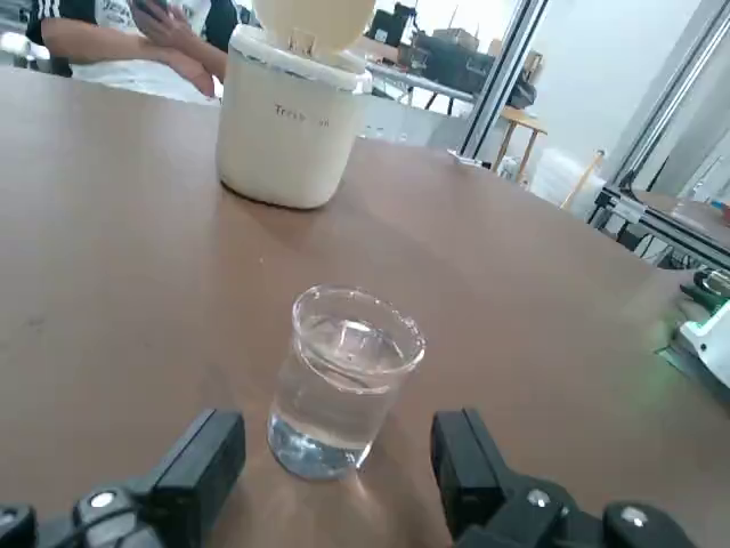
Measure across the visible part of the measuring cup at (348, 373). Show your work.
Actual span ~ 8.7 cm
Edge pixels: (325, 479), (367, 292)
Span in pixels = sqrt((367 - 325)**2 + (479 - 292)**2) = 192 px
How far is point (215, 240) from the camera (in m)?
0.344
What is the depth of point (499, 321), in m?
0.380
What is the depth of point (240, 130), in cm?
39.1
